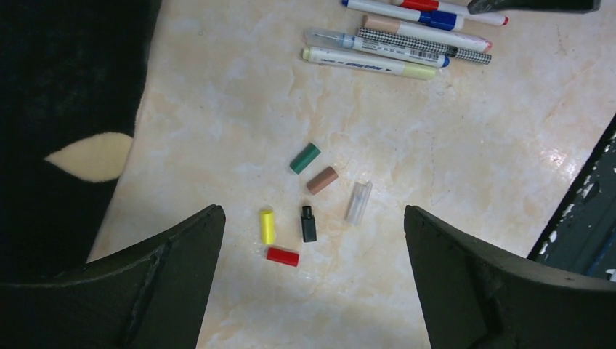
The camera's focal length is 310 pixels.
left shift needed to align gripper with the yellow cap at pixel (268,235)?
yes
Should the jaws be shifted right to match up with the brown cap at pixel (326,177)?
yes
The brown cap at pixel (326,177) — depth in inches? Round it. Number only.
12
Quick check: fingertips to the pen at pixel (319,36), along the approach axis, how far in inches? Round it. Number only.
7
